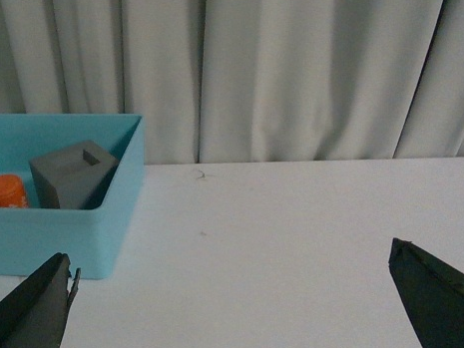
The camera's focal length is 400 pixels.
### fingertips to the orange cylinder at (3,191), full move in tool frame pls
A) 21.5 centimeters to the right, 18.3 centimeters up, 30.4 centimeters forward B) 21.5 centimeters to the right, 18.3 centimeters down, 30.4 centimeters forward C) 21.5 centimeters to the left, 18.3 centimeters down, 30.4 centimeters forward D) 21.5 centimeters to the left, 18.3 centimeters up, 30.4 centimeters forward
C

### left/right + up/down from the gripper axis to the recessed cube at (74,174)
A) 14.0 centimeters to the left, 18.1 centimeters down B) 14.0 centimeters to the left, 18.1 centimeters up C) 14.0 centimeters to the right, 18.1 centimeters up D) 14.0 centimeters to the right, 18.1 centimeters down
A

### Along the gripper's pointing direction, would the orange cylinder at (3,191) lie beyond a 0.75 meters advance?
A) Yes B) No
B

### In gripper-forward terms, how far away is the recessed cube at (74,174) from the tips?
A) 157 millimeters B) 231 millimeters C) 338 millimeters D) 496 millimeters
C

